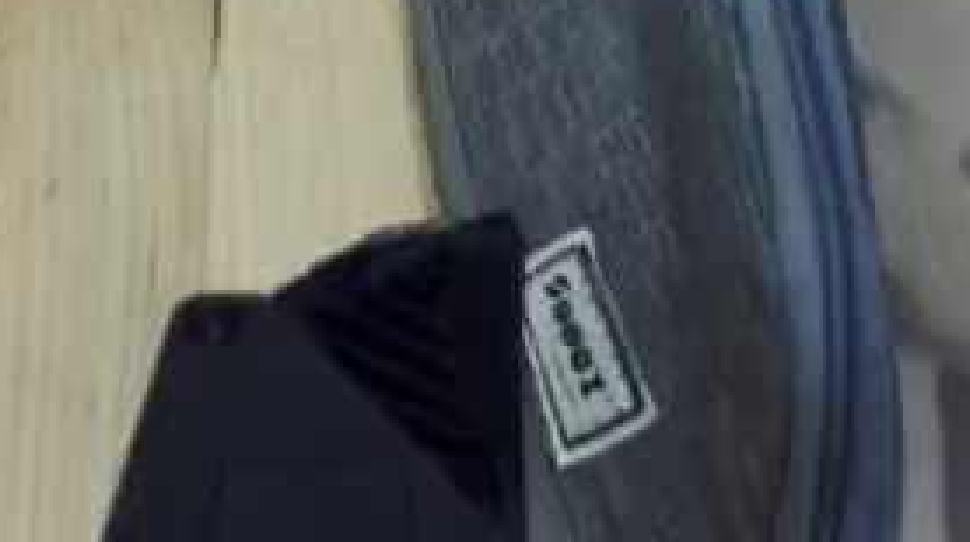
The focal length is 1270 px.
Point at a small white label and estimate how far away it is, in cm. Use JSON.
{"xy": [597, 403], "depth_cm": 21.4}
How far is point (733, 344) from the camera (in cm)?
18.9
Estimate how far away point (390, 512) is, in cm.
10.5
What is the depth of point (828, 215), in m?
0.18
